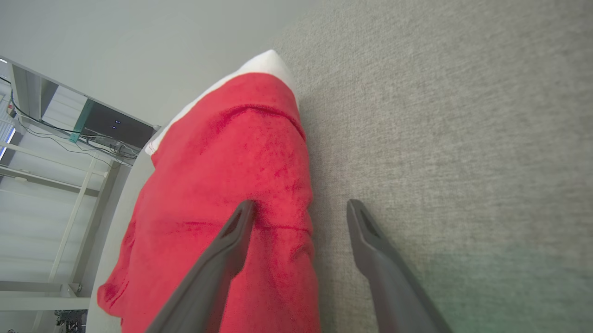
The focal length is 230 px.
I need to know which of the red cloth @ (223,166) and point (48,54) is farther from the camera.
point (48,54)

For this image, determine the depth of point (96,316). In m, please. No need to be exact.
0.36 m

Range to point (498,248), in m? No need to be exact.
0.08 m

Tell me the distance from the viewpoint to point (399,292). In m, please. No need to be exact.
0.06 m

